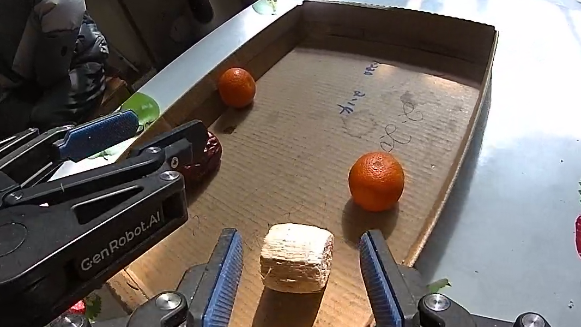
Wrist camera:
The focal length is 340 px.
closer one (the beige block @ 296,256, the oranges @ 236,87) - The beige block
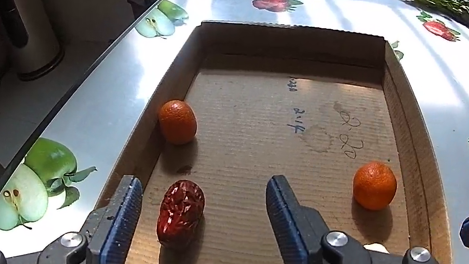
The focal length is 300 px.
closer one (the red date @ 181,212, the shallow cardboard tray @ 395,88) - The red date
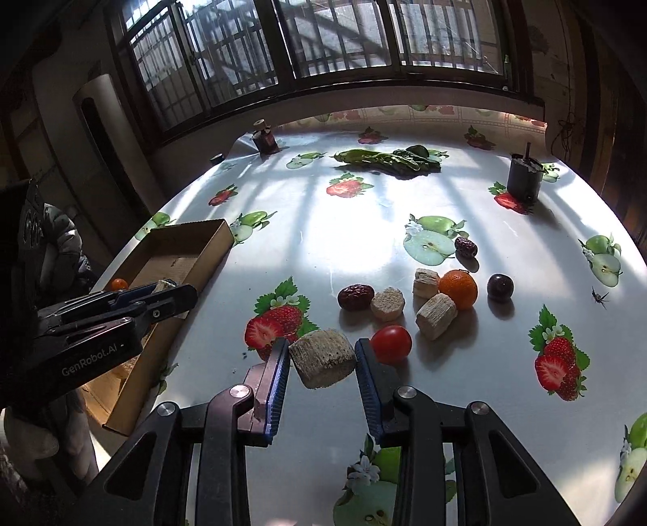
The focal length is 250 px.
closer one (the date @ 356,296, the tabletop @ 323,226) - The date
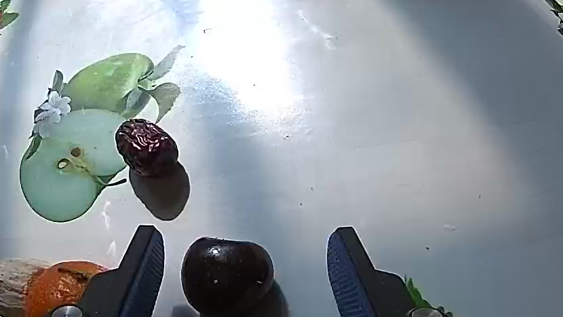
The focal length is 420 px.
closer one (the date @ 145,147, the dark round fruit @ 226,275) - The dark round fruit
